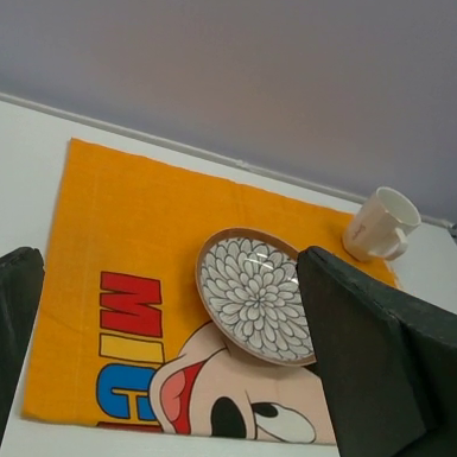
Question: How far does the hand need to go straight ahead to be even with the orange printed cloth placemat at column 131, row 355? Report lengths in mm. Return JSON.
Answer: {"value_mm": 102}

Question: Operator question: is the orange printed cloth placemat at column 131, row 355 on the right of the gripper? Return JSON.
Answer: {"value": false}

